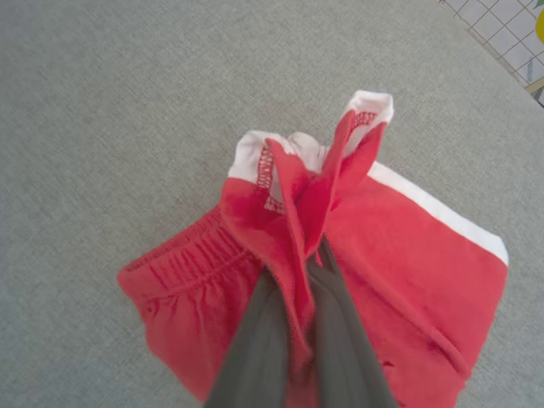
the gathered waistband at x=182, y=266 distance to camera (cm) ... 13.7
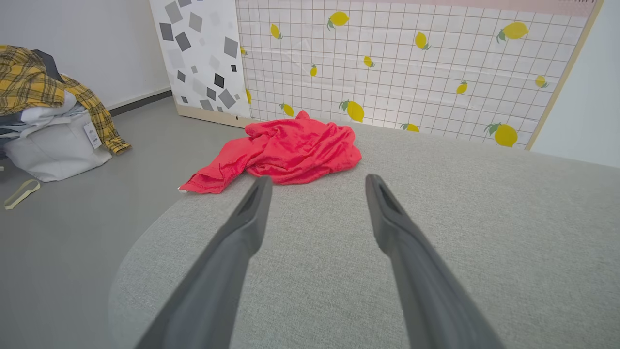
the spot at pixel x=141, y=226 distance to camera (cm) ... 77.5
